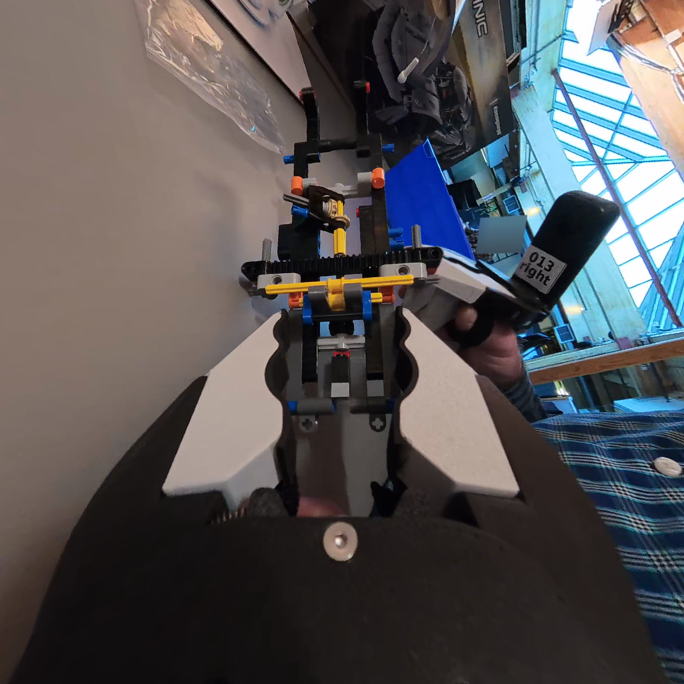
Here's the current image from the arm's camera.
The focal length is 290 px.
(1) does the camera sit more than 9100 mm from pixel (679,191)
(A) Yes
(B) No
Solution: B
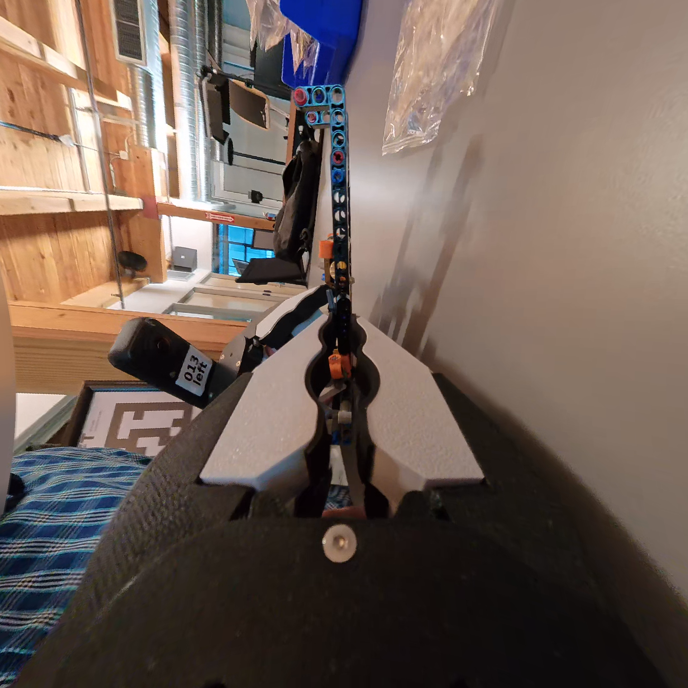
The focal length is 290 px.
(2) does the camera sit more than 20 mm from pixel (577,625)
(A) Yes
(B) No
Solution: A
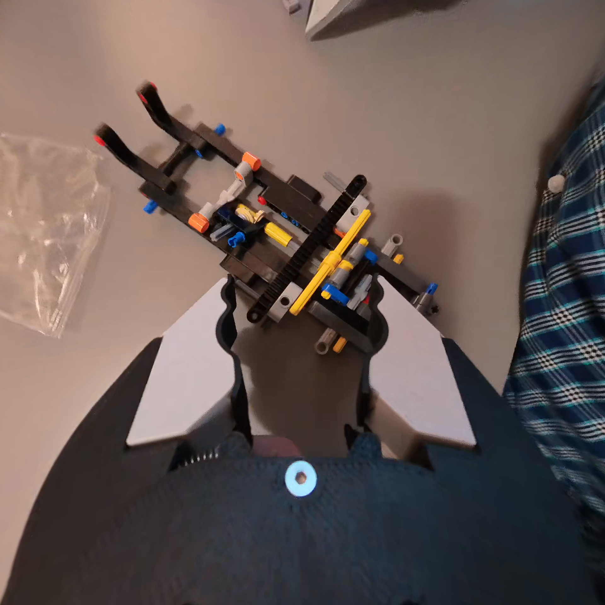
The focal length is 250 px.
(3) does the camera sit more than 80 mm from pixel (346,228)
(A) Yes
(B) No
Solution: A
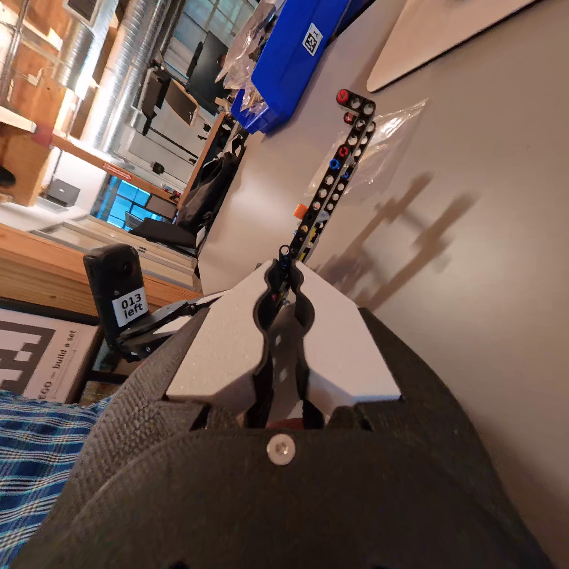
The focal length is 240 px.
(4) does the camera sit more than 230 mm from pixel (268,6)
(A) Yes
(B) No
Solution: A
